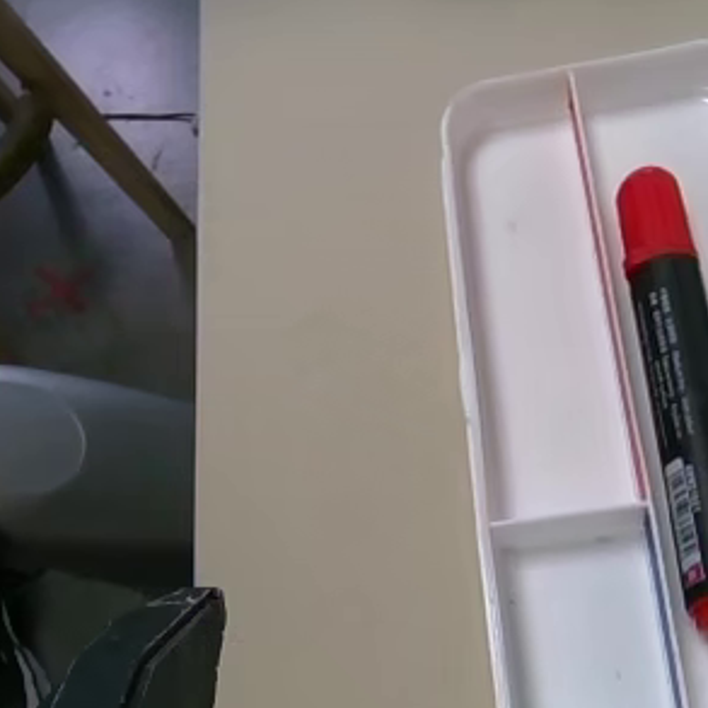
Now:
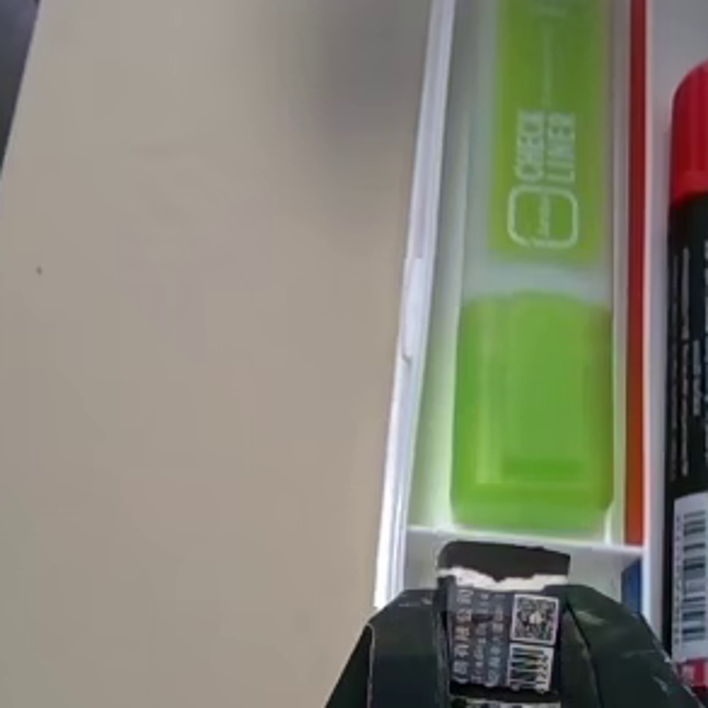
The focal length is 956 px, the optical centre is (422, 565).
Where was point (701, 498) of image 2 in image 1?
[678, 461]
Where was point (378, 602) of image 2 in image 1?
[484, 575]
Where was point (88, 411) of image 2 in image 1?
[277, 504]
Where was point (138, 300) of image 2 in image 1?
[294, 428]
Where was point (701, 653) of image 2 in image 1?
[697, 560]
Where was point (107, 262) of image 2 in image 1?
[270, 409]
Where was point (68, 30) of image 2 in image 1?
[217, 273]
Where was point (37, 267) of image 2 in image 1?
[229, 423]
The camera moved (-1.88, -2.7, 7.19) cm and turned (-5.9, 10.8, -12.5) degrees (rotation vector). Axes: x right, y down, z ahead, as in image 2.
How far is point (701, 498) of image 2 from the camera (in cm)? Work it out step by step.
Match in image 1: (678, 461)
Lens distortion: small
Without the rotation = (678, 461) rotated by (5.9, -10.8, 12.5) degrees = (522, 403)
Disparity in x = 522 − 701 = -179 px
Pixels from centre = 522 − 422 = 100 px
Depth = (focal length × move right − pixels from centre × move ahead) / disparity = (956 × (-1.88) − 100 × 7.19) / (-179) = (-1797.28 − 719) / (-179) = -2516.28 / (-179) = 14.1 cm
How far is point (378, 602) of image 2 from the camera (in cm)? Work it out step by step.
Match in image 1: (484, 575)
Lens distortion: small
Without the rotation = (484, 575) rotated by (5.9, -10.8, 12.5) degrees = (311, 470)
Disparity in y = 470 − 602 = -132 px
Pixels from centre = 470 − 565 = -95 px
Depth = (focal length × move down − pixels from centre × move ahead) / disparity = (956 × (-2.7) − (-95) × 7.19) / (-132) = (-2581.2 − (-683.05)) / (-132) = -1898.15 / (-132) = 14.4 cm
